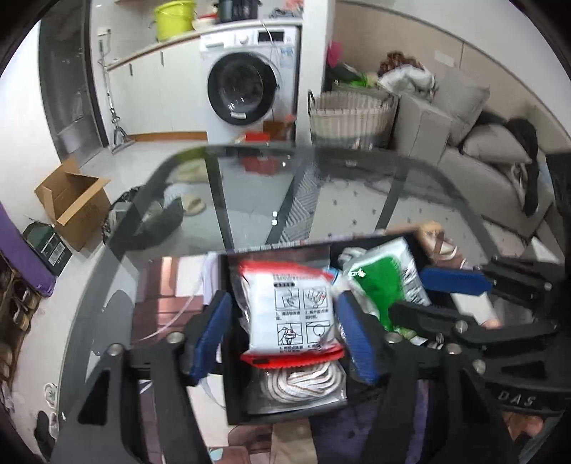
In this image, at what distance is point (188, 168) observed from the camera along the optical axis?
42.4 centimetres

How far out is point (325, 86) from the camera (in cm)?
110.1

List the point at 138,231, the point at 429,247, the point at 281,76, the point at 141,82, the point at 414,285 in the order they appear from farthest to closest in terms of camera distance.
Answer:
the point at 141,82 > the point at 281,76 > the point at 138,231 > the point at 429,247 > the point at 414,285

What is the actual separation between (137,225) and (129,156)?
5.384ft

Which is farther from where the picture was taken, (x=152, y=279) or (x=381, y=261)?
(x=152, y=279)

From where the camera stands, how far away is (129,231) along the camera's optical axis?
29.2 cm

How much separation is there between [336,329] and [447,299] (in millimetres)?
101

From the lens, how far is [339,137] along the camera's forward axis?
93.9cm

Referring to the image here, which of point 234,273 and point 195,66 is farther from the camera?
point 195,66

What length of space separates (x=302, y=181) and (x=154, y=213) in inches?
10.58

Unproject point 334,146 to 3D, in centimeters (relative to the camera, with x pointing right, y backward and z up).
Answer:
(11.5, -46.3, 20.8)

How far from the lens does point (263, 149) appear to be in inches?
17.87

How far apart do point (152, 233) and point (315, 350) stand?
296mm

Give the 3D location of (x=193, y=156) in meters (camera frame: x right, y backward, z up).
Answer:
(-0.208, -0.449, 0.186)

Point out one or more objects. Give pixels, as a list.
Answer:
- glass table (321,200)

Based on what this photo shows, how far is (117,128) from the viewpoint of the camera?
140.4 cm

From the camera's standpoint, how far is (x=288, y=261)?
0.156 meters

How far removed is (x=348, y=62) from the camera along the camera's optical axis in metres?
1.172
